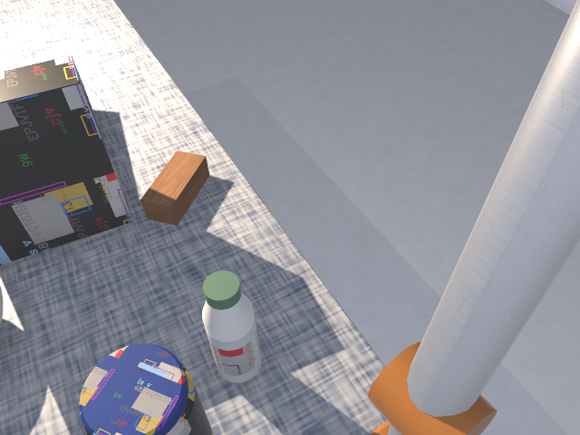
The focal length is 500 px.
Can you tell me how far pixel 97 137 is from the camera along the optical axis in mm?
543

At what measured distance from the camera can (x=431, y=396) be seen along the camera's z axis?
0.939ft

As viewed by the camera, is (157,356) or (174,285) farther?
(174,285)

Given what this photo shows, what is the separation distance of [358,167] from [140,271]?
153.2 centimetres

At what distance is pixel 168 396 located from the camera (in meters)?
0.326

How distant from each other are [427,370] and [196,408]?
164 millimetres

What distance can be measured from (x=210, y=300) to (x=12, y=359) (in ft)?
0.848

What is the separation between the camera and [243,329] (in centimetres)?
42.6

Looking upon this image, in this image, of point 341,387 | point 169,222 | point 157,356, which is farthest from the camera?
point 169,222

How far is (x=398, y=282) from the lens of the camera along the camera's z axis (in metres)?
1.625

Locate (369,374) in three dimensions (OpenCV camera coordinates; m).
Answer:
(0.076, 0.151, 0.485)

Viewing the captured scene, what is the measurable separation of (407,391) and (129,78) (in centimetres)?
76.8

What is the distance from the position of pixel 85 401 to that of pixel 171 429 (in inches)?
2.31

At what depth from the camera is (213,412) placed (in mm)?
466

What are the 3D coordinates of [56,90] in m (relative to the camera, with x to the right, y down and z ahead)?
(-0.228, -0.125, 0.492)

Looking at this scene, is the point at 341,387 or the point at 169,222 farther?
the point at 169,222

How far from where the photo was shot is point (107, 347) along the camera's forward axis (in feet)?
1.698

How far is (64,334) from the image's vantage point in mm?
530

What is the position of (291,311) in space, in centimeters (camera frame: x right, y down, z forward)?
(0.1, 10.0, 53.9)

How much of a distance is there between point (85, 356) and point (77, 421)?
0.221 feet

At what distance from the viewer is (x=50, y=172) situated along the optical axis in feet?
1.796

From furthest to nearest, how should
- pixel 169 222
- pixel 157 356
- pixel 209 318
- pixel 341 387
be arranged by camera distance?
pixel 169 222 → pixel 341 387 → pixel 209 318 → pixel 157 356

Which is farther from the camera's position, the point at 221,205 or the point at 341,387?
the point at 221,205
